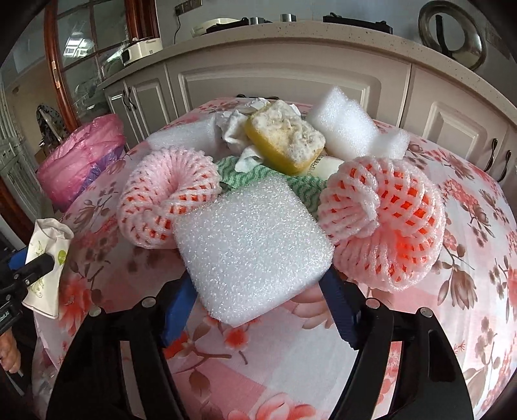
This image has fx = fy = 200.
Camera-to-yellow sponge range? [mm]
156mm.
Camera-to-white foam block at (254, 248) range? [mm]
95mm.
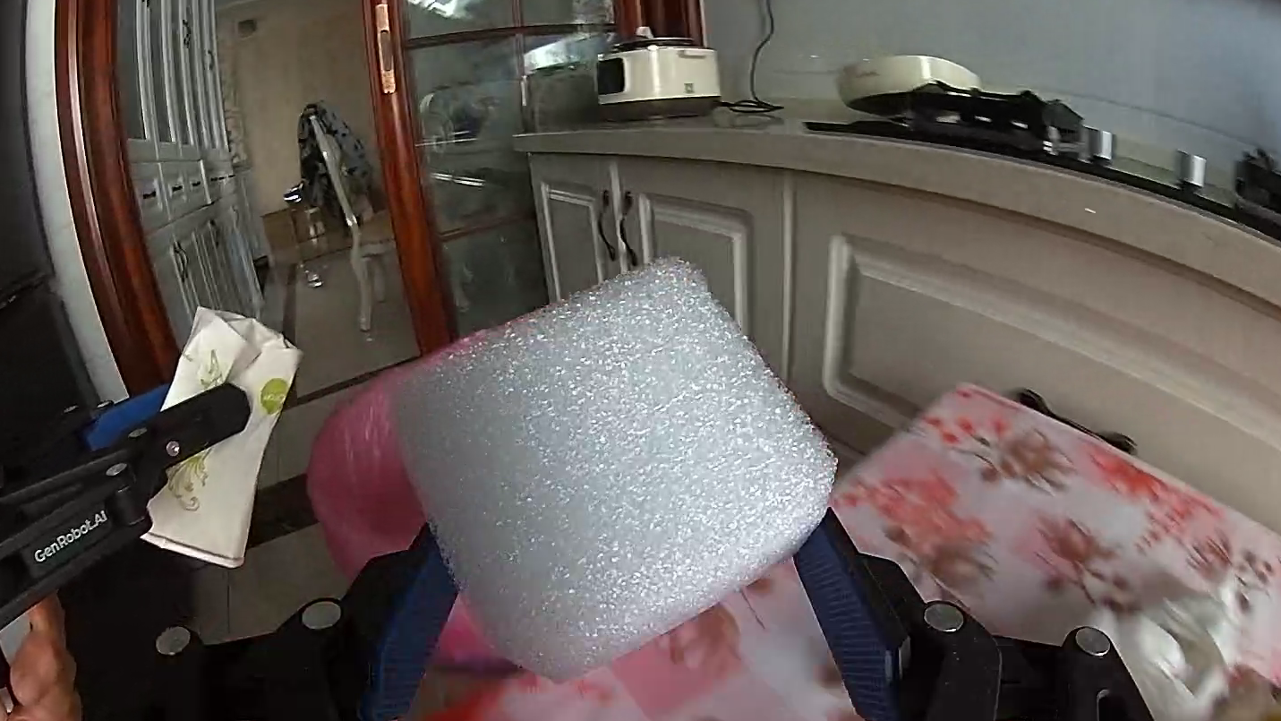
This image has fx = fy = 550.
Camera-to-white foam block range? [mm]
93mm.
